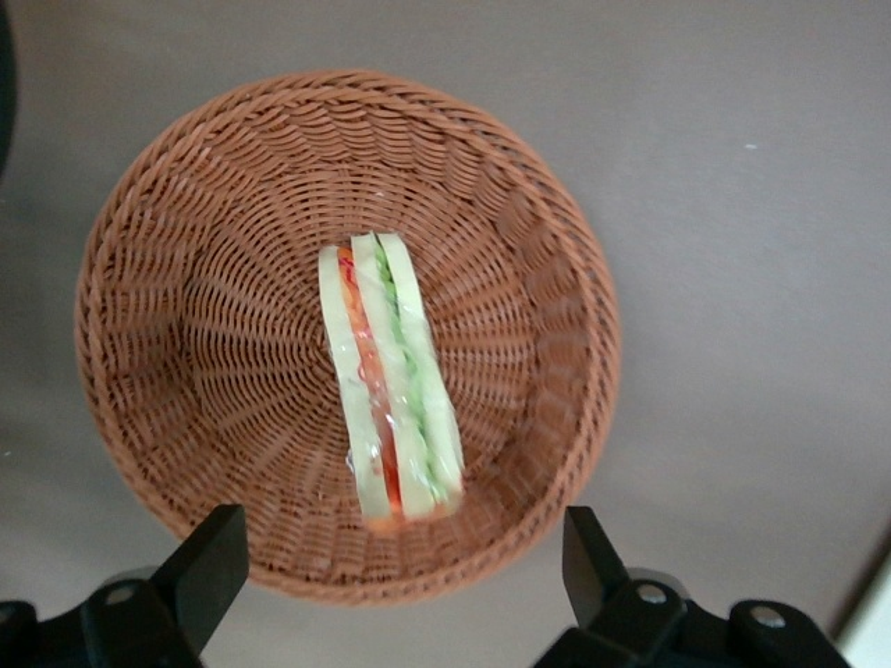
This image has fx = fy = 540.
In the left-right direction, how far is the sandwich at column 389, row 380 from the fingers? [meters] 0.015 left
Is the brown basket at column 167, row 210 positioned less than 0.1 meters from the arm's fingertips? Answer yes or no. no
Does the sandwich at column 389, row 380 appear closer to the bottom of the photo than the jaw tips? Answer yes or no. no
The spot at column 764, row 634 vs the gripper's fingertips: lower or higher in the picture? lower
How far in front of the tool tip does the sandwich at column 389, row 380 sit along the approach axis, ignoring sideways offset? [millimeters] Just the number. 93
